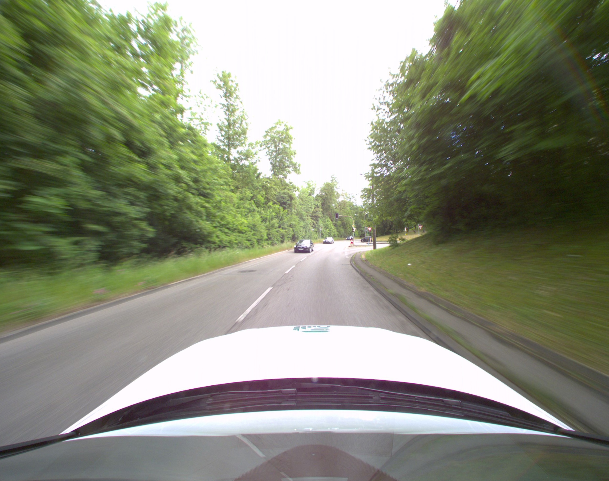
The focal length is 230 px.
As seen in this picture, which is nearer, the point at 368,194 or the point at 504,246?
the point at 504,246

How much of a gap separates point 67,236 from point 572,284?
39.1 ft

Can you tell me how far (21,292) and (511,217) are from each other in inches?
541

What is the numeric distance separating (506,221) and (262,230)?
17613 mm

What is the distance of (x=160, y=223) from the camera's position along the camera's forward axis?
11.2m

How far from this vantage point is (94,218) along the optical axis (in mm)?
6965

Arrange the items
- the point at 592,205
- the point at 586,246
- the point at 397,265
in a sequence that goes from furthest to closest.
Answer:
1. the point at 397,265
2. the point at 592,205
3. the point at 586,246

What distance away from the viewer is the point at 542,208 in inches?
261

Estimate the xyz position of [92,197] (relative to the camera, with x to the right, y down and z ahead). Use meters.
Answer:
(-5.51, -1.06, 5.81)

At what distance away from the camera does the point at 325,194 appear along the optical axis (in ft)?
240

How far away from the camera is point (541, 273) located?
15.1ft

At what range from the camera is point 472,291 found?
5.00 metres

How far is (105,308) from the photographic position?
510cm

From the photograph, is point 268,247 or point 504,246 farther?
point 268,247

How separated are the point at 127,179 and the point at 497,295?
10.1m

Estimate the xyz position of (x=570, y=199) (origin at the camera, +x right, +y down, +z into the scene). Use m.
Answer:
(7.67, -1.15, 6.67)

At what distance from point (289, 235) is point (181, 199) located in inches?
887

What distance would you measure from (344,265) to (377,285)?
6466 mm

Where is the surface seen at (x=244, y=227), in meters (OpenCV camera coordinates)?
(-5.34, -0.93, 18.92)

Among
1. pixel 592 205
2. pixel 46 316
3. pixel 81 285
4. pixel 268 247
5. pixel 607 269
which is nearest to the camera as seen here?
pixel 607 269

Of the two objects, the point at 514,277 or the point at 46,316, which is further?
the point at 514,277

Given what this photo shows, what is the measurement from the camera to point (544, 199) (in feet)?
21.6

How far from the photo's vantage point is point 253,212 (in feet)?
73.2
